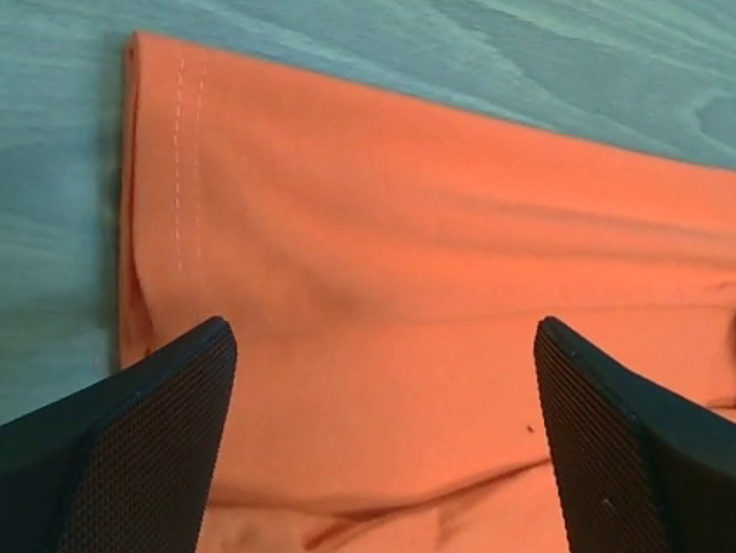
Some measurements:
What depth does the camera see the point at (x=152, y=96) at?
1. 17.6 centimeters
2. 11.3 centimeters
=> 1
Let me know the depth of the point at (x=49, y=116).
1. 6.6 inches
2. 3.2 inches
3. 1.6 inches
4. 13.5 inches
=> 1
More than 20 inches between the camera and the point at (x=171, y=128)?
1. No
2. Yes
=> 1
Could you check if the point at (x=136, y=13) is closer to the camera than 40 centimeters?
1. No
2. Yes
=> 2
